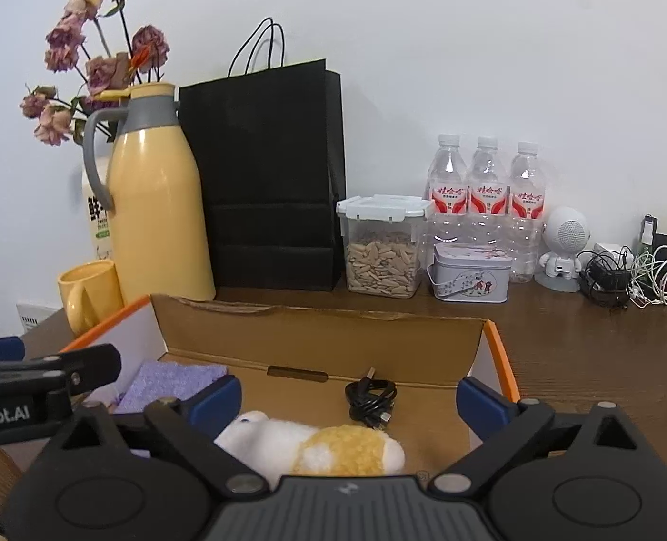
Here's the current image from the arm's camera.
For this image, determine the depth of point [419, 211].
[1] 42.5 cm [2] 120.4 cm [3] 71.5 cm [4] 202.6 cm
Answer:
[1]
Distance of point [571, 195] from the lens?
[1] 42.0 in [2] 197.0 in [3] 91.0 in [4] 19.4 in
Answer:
[4]
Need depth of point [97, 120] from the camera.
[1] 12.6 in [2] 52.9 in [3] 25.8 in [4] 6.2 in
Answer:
[1]
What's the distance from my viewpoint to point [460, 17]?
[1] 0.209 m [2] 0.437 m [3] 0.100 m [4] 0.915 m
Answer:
[2]
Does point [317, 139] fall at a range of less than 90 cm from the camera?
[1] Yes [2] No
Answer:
[1]
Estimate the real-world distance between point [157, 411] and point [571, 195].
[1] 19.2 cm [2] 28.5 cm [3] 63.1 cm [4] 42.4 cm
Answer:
[3]
